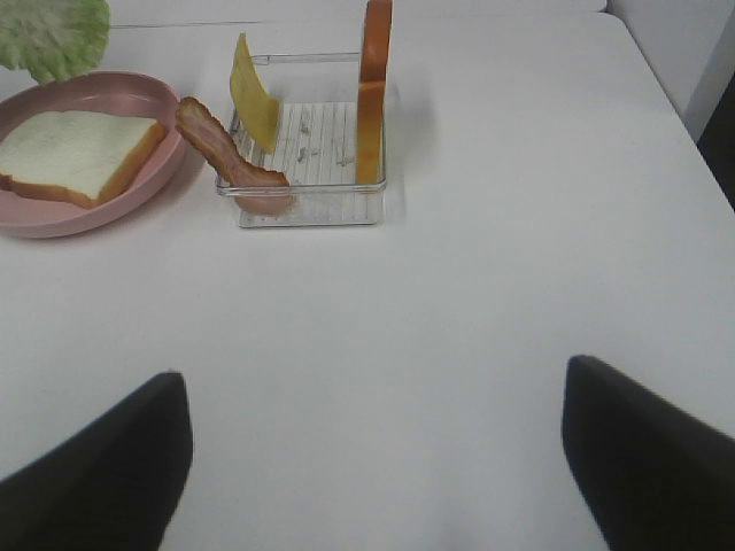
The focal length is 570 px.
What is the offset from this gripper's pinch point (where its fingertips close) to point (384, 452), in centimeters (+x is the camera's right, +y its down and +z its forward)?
(1.0, 9.0, 23.0)

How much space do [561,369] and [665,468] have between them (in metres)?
0.312

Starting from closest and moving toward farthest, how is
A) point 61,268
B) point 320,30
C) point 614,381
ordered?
1. point 614,381
2. point 61,268
3. point 320,30

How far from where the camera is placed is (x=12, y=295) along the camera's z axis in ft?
1.456

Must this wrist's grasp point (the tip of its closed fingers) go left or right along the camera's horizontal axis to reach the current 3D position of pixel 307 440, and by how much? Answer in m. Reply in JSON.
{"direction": "left", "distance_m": 0.037}

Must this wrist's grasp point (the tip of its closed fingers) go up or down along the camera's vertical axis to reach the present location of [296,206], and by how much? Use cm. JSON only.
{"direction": "up", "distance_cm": 7.0}

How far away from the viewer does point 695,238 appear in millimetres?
450

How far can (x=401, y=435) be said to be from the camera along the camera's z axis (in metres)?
0.357

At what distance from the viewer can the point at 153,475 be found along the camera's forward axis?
10.1 centimetres

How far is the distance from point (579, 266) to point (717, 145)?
9.93 inches

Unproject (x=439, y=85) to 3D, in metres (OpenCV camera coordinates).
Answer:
(0.075, -0.175, 0.596)

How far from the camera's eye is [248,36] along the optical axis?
26.65 inches

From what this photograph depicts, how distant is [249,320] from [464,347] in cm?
15.5

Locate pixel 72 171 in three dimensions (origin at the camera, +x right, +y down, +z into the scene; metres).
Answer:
(-0.252, -0.071, 0.495)

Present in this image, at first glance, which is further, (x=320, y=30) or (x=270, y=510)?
(x=320, y=30)

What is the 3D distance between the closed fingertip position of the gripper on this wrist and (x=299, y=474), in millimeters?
249

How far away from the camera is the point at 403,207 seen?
0.486 meters

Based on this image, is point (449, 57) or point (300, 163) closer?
point (300, 163)

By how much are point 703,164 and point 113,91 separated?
0.561m

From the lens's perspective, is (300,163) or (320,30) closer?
(300,163)

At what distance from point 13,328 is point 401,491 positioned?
303 mm

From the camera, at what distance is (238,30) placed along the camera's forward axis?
68.6cm

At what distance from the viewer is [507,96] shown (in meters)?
0.578

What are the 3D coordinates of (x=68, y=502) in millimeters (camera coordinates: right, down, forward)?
(-38, 32, 74)

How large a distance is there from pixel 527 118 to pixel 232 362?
35.9 cm

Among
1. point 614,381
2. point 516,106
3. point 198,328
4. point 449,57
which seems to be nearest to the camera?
point 614,381

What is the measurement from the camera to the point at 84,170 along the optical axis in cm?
49.6
